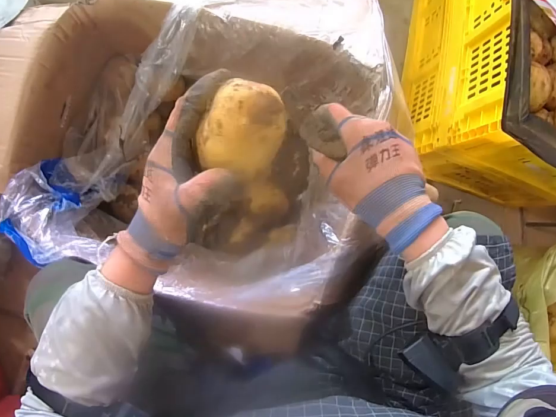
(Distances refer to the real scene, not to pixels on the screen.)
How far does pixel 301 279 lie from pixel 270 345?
0.387 feet

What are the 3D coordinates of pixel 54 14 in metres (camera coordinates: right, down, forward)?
(-0.321, -0.265, 0.392)

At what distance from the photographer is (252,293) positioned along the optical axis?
44.0cm

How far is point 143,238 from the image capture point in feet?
0.94

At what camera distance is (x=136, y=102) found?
20.52 inches

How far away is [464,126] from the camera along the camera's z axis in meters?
0.52

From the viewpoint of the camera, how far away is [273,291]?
17.26 inches

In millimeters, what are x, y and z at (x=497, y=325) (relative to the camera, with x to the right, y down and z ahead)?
(207, 117, 291)

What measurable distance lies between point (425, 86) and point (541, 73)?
0.33 m

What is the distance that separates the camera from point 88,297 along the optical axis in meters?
0.28

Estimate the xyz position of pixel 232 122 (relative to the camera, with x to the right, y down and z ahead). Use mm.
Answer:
(-35, -65, 272)

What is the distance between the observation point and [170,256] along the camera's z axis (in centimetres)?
29.7

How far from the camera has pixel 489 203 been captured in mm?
839

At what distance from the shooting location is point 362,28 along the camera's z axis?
46.0 cm

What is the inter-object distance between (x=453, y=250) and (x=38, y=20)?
1.959 ft

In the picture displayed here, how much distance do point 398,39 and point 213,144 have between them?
2.491 feet

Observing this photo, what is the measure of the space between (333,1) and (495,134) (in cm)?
30.3
